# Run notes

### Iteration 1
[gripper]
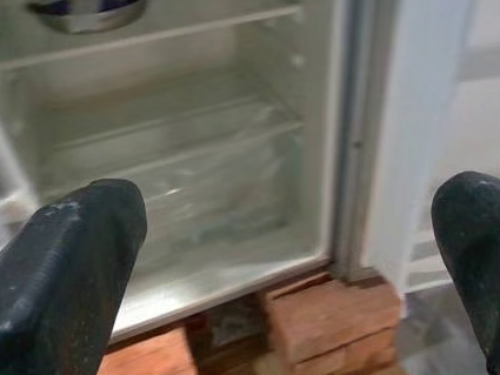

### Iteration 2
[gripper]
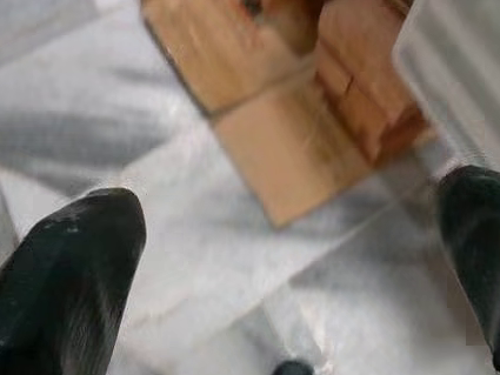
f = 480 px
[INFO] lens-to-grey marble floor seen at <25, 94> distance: 893 mm
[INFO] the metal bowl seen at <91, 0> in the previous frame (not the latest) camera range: 592 mm
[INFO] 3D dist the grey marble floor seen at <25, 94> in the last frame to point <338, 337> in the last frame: 703 mm
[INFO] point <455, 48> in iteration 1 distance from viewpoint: 455 mm
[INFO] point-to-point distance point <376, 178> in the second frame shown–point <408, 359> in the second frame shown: 297 mm
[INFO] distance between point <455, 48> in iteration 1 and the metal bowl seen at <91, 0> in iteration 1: 431 mm
